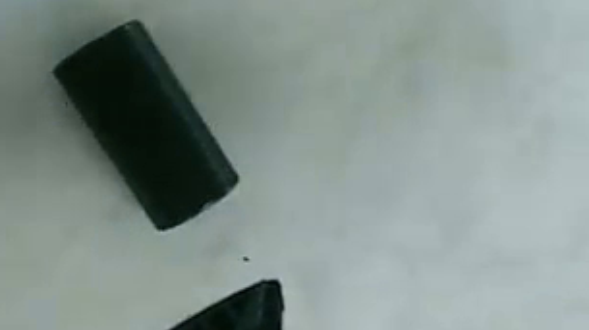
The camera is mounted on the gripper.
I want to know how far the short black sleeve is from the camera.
153 mm.
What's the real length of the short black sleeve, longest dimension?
35 mm.
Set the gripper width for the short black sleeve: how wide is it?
17 mm.
